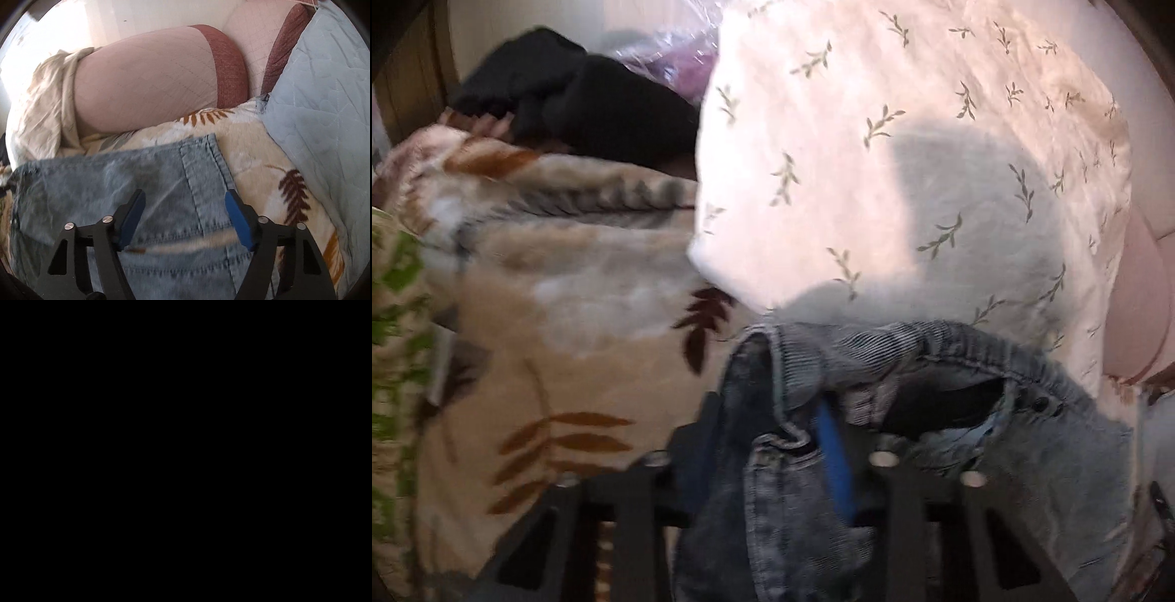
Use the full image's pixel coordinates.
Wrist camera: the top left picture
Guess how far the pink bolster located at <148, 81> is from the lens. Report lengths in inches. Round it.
10
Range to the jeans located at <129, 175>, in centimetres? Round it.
22
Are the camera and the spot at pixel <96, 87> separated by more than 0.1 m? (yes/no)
yes
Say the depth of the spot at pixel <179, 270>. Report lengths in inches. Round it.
5
